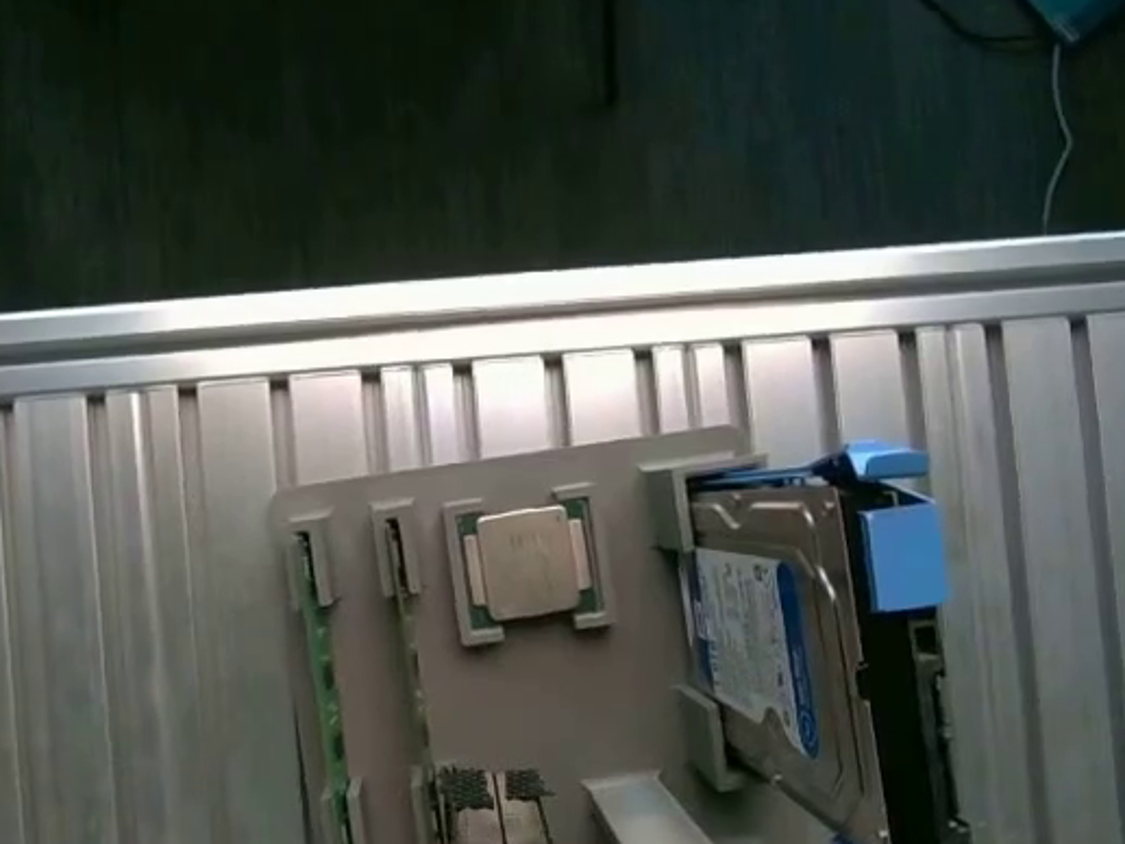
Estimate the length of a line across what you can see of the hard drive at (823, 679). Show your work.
Real span ≈ 10.3 cm
Opposite edges: (803, 481), (839, 836)
Span in pixels = √((839 - 803)² + (836 - 481)²) = 357 px
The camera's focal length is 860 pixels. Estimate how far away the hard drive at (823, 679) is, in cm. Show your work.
Depth = focal length · real span / span in pixels = 860 · 10.3 / 357 = 24.8 cm
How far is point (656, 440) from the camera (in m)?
0.372
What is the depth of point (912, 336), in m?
0.385
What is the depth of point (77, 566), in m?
0.367
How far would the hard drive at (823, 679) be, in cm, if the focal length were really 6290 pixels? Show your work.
Depth = focal length · real span / span in pixels = 6290 · 10.3 / 357 = 181.5 cm
